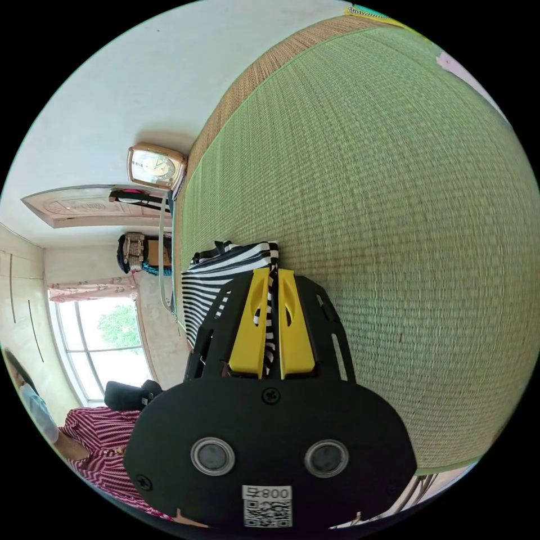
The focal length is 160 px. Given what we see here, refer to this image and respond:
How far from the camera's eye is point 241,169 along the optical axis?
34.7 centimetres

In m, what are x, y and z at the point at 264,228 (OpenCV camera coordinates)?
(-0.013, -0.085, 0.289)

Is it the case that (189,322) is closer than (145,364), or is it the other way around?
(189,322)

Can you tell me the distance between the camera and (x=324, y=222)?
194mm

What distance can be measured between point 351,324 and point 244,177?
37.6 cm

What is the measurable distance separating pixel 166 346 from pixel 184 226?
3761 mm

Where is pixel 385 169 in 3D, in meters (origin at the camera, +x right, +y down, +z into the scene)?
(0.128, -0.117, 0.125)

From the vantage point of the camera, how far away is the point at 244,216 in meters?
0.337

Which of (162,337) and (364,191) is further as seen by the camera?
(162,337)

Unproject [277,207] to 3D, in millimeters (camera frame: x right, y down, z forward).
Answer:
(11, -115, 259)

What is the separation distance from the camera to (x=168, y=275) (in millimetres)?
3078

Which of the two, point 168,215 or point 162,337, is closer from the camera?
point 168,215

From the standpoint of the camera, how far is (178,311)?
42.35 inches

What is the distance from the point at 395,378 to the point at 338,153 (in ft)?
0.949

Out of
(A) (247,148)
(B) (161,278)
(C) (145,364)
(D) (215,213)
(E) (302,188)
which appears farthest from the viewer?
(C) (145,364)

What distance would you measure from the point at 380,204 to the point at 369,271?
7.5cm

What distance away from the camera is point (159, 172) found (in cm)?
90.9

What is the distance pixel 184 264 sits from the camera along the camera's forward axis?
84.5cm

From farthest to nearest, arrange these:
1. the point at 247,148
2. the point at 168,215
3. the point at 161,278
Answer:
1. the point at 168,215
2. the point at 161,278
3. the point at 247,148

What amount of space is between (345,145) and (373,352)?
0.864 ft

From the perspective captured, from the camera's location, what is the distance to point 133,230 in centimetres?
205.7

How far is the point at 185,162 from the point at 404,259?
1.281 meters

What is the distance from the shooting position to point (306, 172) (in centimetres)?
20.8
